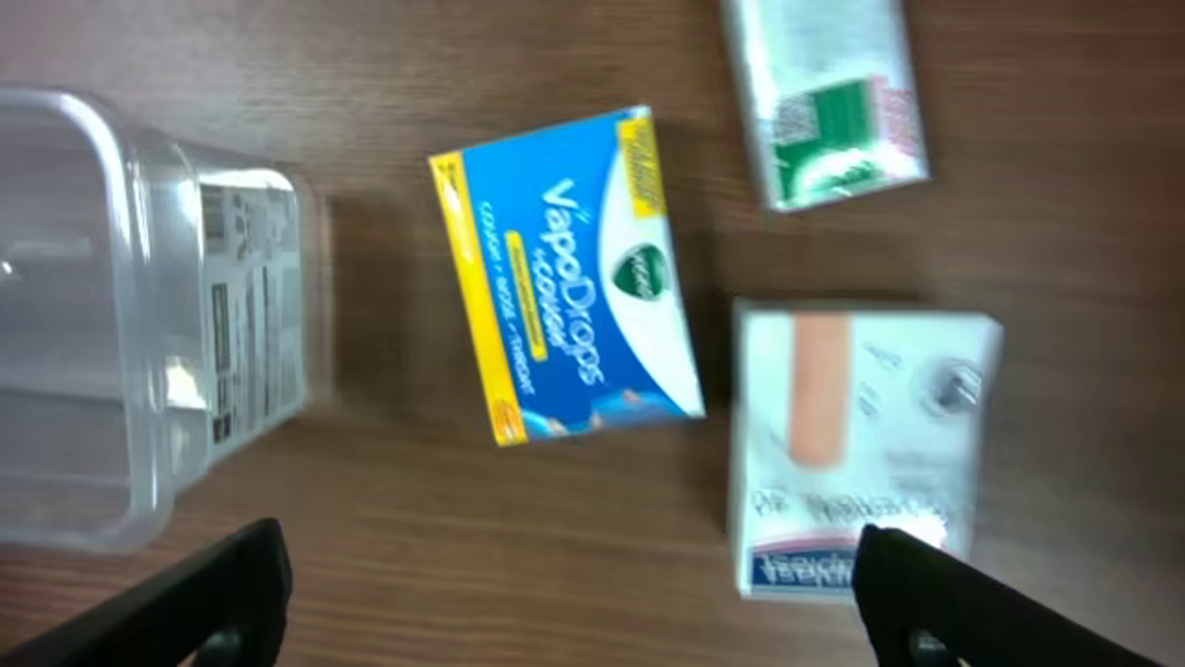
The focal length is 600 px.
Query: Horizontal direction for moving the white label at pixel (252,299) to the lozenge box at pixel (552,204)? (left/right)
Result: right
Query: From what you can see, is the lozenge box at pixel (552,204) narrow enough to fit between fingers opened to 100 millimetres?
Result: Yes.
